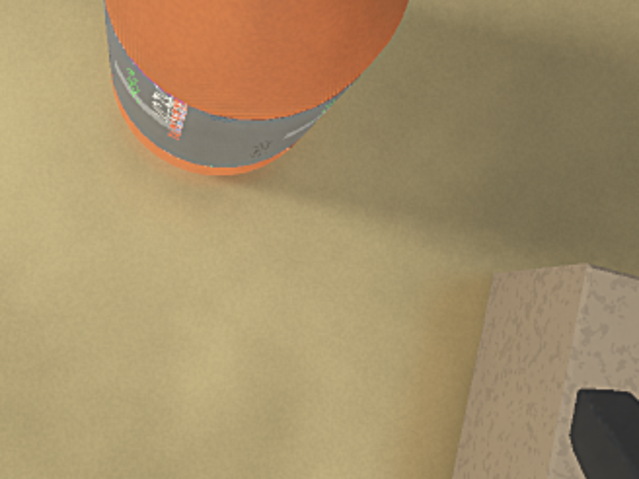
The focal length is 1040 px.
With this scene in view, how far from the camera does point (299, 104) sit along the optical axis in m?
0.170

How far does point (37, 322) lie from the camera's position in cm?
24.3

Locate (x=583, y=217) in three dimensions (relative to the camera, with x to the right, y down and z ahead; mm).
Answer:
(66, -6, 268)

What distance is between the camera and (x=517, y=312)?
0.240 metres

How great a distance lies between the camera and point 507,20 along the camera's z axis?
0.882ft

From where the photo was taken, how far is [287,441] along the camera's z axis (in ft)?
0.826

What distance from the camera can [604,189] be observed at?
0.270 m

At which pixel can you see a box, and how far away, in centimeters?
[519, 417], 22.5 centimeters

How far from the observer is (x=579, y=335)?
0.680ft

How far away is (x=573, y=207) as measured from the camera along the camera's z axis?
268mm
